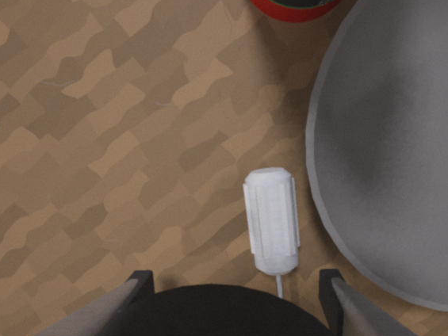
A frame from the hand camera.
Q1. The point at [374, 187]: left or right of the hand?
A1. right

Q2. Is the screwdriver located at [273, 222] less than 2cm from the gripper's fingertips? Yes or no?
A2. no

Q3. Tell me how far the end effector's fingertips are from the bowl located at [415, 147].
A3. 10.2cm

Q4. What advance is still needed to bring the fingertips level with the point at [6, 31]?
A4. 2.4cm

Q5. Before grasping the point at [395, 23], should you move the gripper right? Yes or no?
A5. yes

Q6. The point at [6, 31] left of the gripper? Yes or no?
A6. yes

